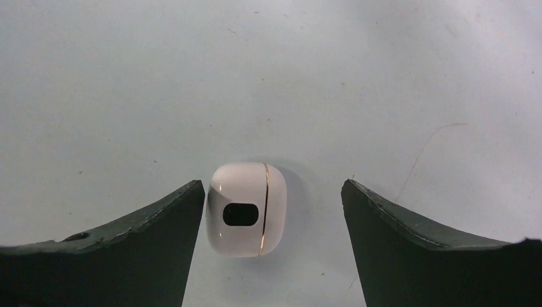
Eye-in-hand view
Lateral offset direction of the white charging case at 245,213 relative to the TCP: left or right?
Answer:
In this image, the white charging case at 245,213 sits on the gripper's left.
